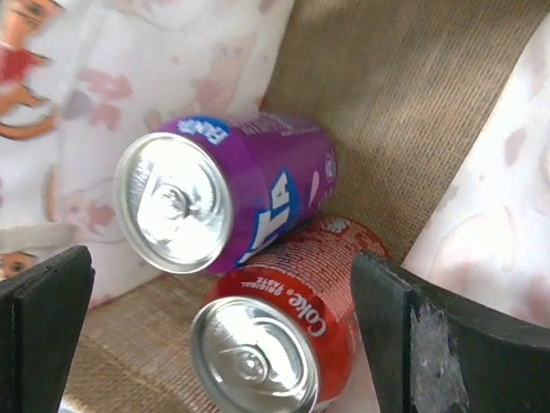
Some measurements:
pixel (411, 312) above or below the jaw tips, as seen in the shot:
Below
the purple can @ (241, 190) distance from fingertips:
0.024 m
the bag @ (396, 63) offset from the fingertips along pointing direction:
0.111 m
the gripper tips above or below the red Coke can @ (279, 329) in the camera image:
Above
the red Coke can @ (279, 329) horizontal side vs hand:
Right
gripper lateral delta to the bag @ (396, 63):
Right by 0.083 m
